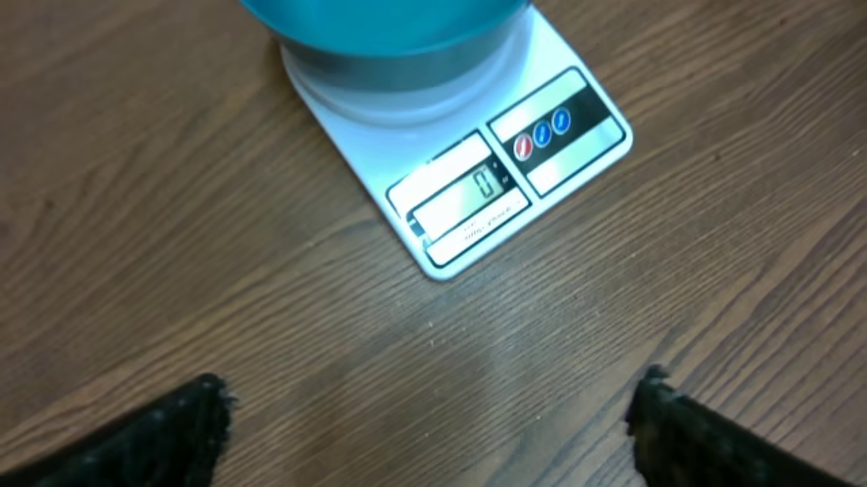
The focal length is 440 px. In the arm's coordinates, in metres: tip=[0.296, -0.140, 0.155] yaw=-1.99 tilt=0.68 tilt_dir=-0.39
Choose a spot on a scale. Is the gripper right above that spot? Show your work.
Scale: at (470, 150)
Where the gripper would land: (441, 365)
Error right in the picture ≈ 0.017 m
Error up in the picture ≈ 0.122 m
Picture right, in the arm's axes = (cos(yaw), sin(yaw)) = (cos(-1.99), sin(-1.99)) = (-0.407, -0.913)
Picture up, in the arm's axes = (-sin(yaw), cos(yaw)) = (0.913, -0.407)
Move = error right × picture right + error up × picture up = 0.017 × (-0.407, -0.913) + 0.122 × (0.913, -0.407) = (0.104, -0.065) m
Goal = tip + move = (0.296, -0.140) + (0.104, -0.065) = (0.400, -0.205) m
Distance to move = √(0.104² + (-0.065)²) = 0.123 m
Lined up (within 0.02 m)? 0.123 ≥ 0.02, so no
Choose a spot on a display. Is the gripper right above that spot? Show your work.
Display: at (477, 188)
Where the gripper would land: (441, 365)
Error right in the picture ≈ 0.020 m
Error up in the picture ≈ 0.100 m
Picture right, in the arm's axes = (cos(yaw), sin(yaw)) = (cos(-1.99), sin(-1.99)) = (-0.407, -0.913)
Picture up, in the arm's axes = (-sin(yaw), cos(yaw)) = (0.913, -0.407)
Move = error right × picture right + error up × picture up = 0.020 × (-0.407, -0.913) + 0.100 × (0.913, -0.407) = (0.083, -0.059) m
Goal = tip + move = (0.296, -0.140) + (0.083, -0.059) = (0.379, -0.199) m
Distance to move = √(0.083² + (-0.059)²) = 0.102 m
Lined up (within 0.02 m)? 0.102 ≥ 0.02, so no
